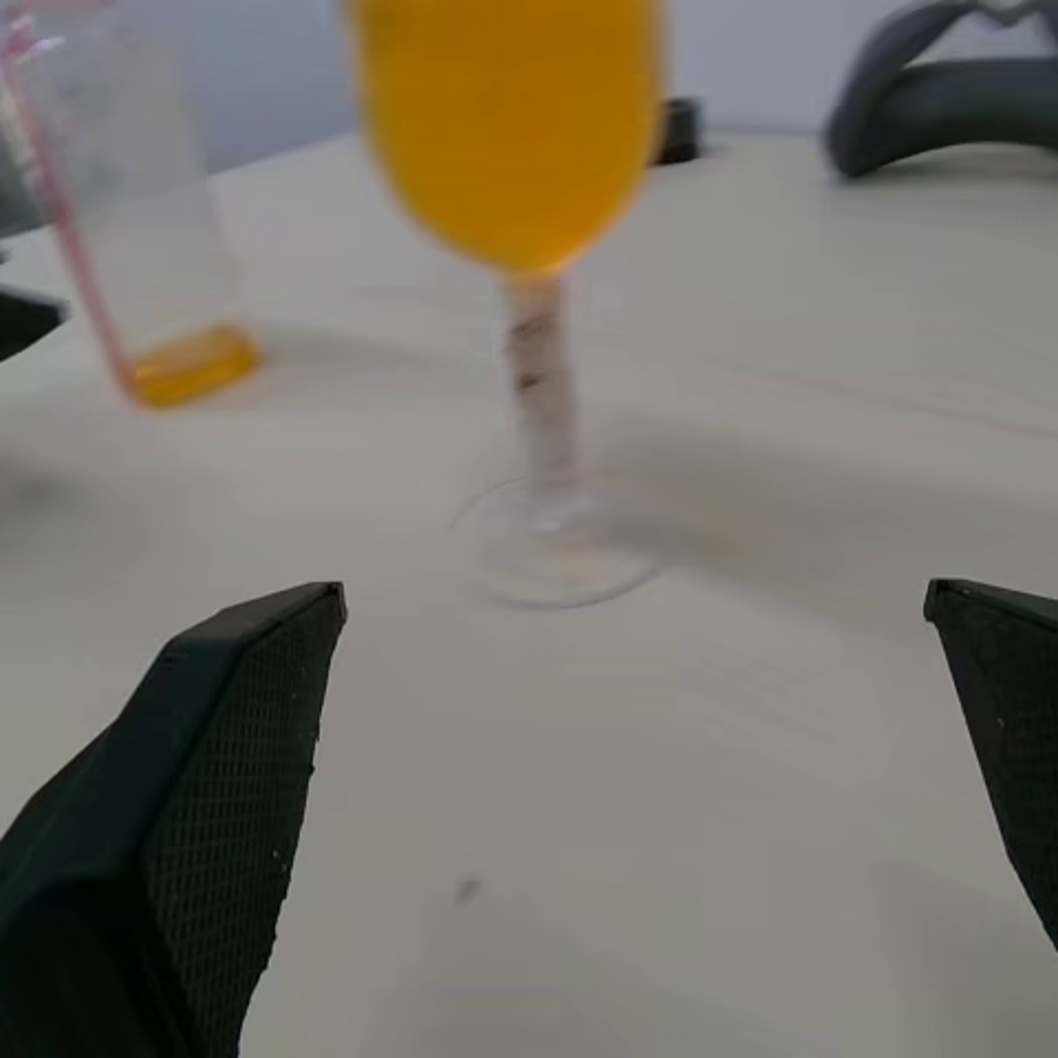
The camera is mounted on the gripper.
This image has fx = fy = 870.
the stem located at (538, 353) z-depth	8 inches
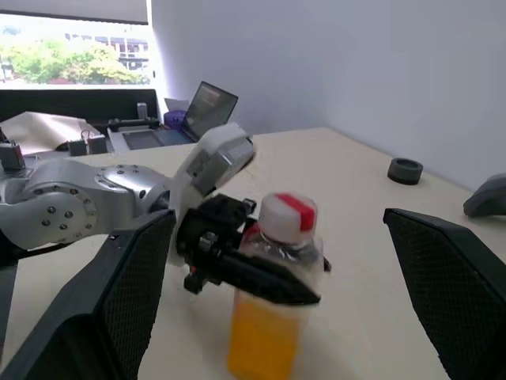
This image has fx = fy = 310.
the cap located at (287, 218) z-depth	7 inches
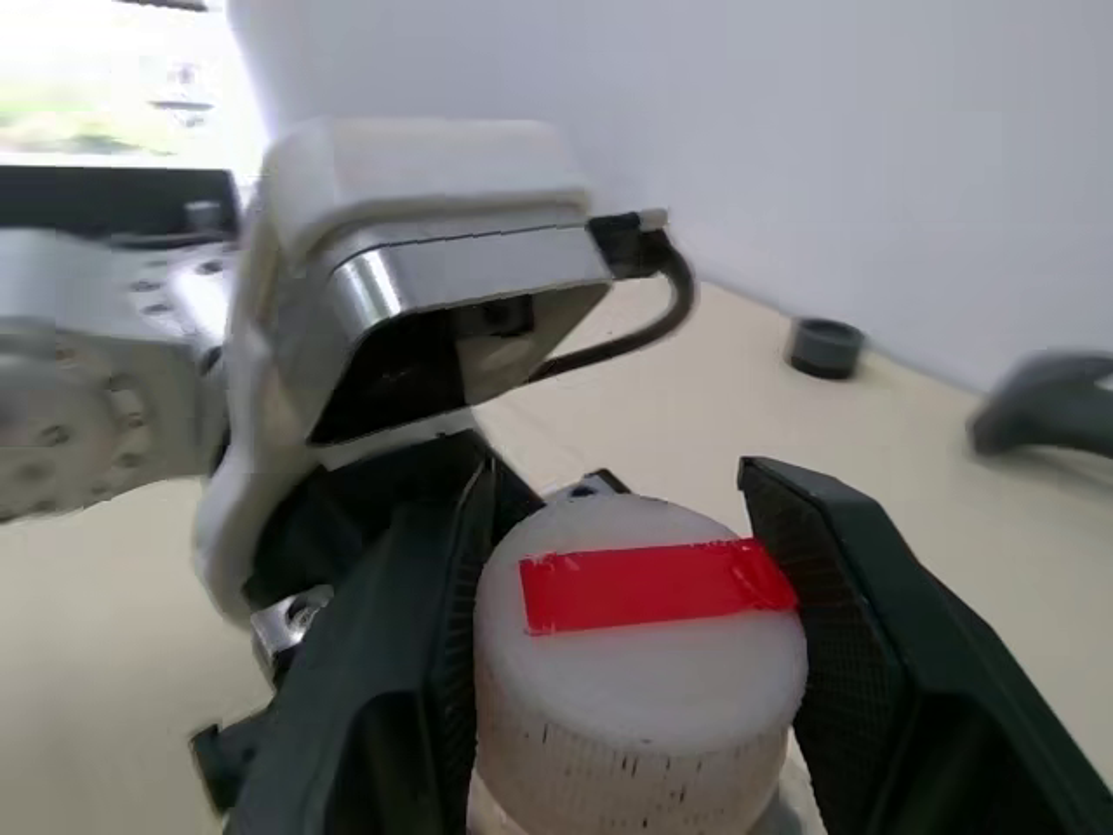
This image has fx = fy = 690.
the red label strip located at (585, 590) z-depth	3 inches
